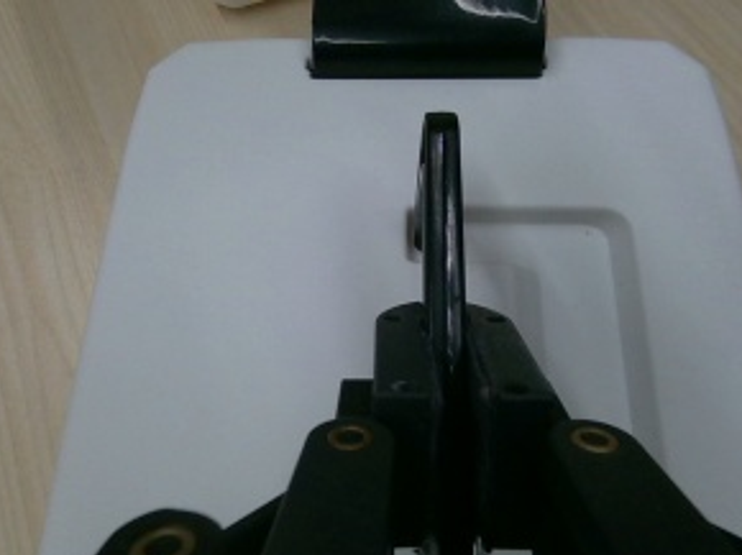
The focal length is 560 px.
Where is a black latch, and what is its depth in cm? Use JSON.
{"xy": [382, 39], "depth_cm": 15.8}
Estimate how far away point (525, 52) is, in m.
0.157
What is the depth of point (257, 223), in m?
0.154
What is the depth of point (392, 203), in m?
0.153
